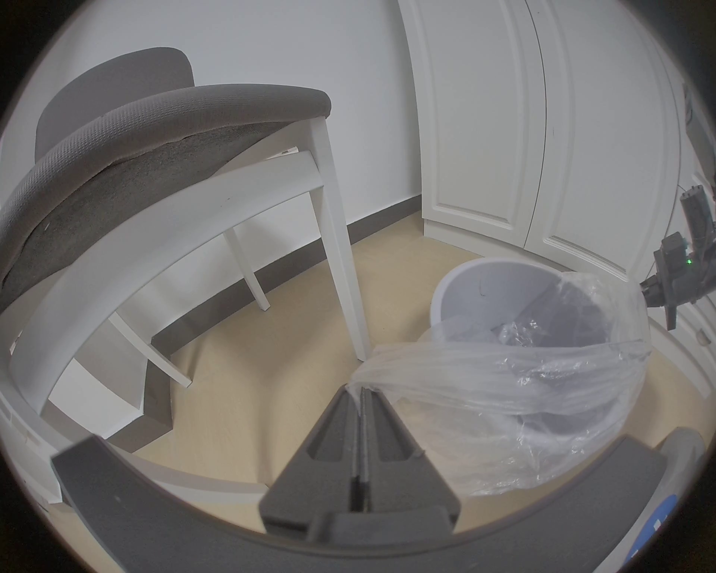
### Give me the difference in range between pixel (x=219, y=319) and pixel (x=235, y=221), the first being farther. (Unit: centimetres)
43.9

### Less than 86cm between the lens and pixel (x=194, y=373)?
yes

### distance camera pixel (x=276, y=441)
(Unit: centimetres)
28.9

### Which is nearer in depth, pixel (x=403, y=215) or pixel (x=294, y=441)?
pixel (x=294, y=441)

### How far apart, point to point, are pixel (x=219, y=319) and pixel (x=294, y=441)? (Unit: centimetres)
47.6

